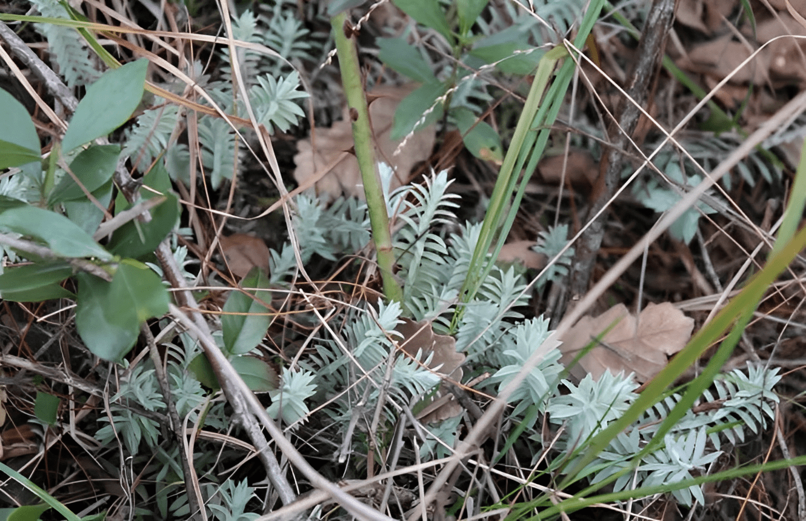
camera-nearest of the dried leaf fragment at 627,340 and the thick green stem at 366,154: thick green stem
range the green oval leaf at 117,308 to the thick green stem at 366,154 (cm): 14.1
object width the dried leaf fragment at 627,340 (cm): 4.4
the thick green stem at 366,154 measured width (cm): 0.8
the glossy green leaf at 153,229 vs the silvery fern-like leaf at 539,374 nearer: glossy green leaf
